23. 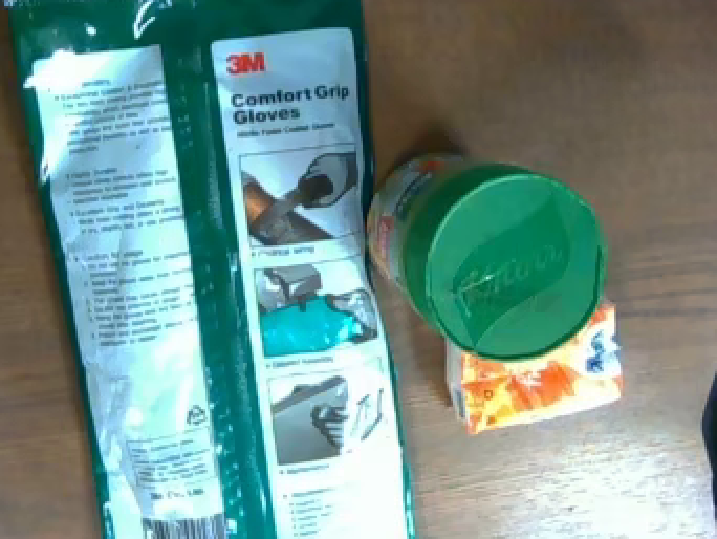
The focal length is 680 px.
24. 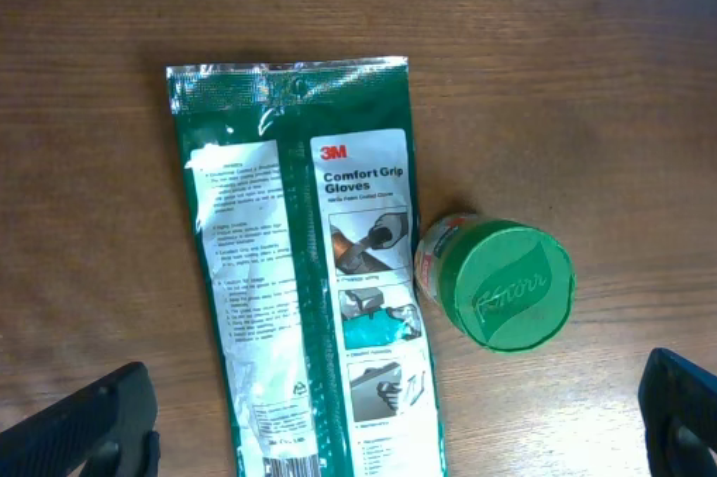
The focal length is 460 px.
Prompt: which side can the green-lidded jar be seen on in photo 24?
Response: right

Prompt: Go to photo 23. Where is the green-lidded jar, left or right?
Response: right

